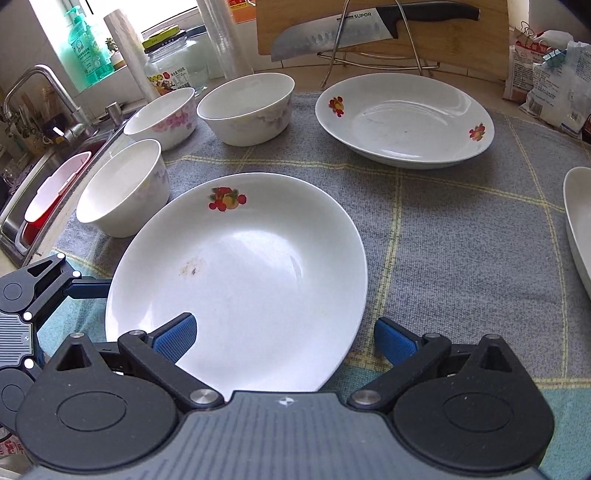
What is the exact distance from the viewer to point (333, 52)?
29.0cm

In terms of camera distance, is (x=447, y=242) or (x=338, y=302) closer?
(x=338, y=302)

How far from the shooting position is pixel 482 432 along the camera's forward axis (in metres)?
0.04

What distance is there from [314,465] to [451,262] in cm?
16.8

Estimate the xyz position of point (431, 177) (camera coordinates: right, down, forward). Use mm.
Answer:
(124, -63, 204)

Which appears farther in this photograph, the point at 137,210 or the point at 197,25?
the point at 197,25

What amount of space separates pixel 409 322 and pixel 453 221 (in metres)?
0.09

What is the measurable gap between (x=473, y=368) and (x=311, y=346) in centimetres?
9.4

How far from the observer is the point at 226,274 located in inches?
7.57

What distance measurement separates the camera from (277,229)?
0.651 ft

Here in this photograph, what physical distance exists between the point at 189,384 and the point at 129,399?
16mm

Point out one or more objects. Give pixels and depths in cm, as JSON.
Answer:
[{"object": "wooden board", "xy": [443, 41], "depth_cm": 21.5}, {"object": "tap", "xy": [78, 115], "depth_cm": 48.1}]

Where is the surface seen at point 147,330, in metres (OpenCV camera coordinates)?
(-0.099, 0.056, 0.174)

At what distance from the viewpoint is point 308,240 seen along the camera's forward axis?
0.18 metres

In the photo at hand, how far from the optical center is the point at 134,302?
180 mm

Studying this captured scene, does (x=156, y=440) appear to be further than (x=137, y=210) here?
No

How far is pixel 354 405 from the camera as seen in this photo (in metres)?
0.05

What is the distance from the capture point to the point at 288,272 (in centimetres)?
18.1
